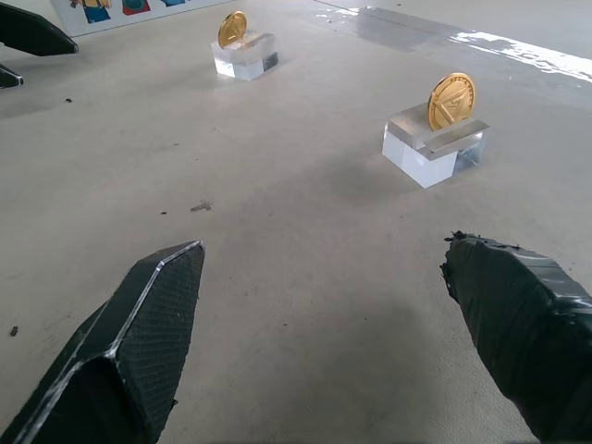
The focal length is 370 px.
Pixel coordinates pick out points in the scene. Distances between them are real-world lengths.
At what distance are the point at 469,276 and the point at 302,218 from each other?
7.3 cm

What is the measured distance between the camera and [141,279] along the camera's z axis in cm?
7.3

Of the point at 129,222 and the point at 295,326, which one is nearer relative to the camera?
the point at 295,326

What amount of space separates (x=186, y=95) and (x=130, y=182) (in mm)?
90

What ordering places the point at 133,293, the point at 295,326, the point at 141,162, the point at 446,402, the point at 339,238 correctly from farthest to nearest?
the point at 141,162 > the point at 339,238 > the point at 295,326 > the point at 446,402 > the point at 133,293

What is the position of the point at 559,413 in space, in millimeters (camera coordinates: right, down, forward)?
(48, 33, 62)

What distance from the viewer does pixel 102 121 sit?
0.222 metres

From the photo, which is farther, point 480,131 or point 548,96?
point 548,96

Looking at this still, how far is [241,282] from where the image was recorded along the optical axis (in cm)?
12.7

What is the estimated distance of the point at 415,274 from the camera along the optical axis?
12.3 cm

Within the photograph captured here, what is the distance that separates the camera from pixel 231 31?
9.66 inches

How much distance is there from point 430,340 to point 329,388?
0.033m

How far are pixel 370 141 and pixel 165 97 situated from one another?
0.140 meters

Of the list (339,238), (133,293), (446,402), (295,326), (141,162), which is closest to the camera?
(133,293)

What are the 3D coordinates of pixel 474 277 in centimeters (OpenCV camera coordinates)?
(4.6, 1.3, 8.6)

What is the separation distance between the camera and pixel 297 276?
127mm

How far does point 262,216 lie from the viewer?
0.150 metres

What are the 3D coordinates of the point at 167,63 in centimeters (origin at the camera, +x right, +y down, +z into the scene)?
(-8.9, -12.3, 27.8)

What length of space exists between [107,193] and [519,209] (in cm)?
17.8

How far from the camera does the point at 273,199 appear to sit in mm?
158

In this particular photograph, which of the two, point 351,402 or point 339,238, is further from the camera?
point 339,238

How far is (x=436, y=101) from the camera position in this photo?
148 mm

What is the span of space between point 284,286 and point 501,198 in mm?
98
